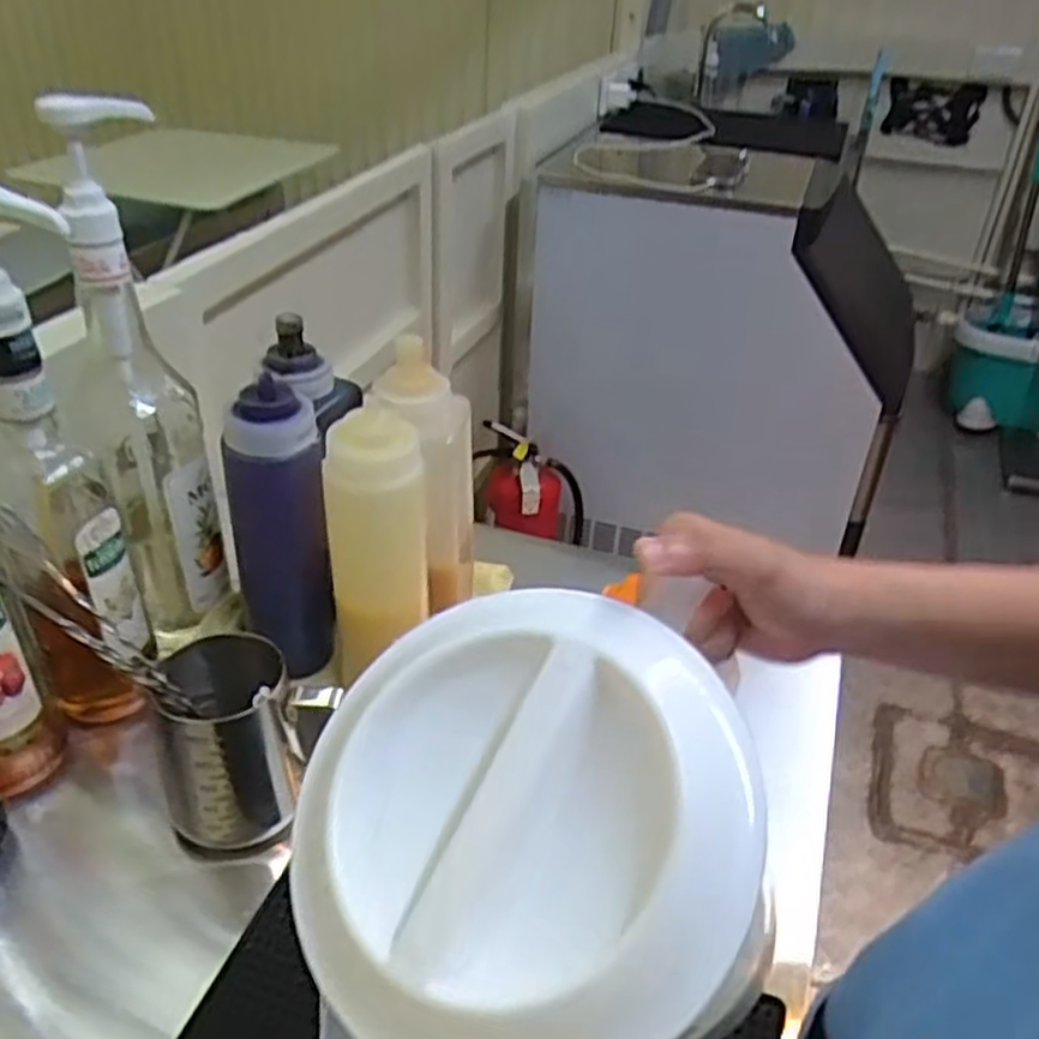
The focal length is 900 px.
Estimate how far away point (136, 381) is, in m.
0.59
